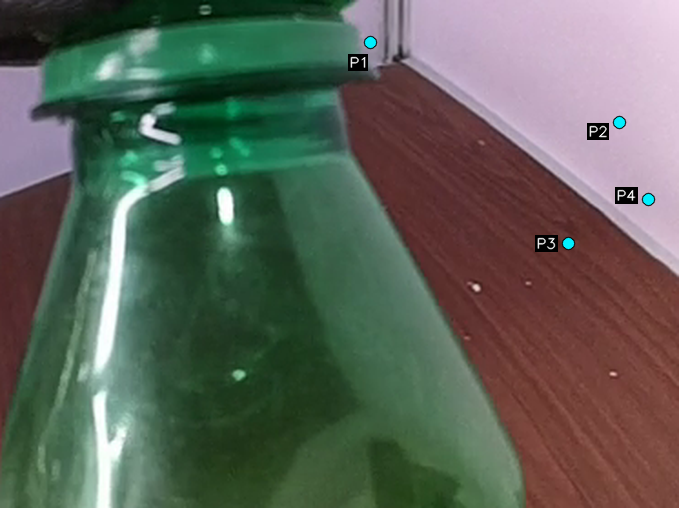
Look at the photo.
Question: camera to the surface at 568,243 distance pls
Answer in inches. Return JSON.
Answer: {"value_in": 21.9}

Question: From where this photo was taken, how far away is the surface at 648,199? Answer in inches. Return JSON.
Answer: {"value_in": 21.9}

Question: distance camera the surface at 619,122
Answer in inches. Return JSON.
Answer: {"value_in": 22.0}

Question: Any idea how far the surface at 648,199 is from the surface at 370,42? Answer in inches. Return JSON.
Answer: {"value_in": 17.6}

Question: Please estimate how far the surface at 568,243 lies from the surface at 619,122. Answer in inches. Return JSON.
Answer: {"value_in": 5.1}

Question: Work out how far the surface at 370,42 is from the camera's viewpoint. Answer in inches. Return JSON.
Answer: {"value_in": 32.5}

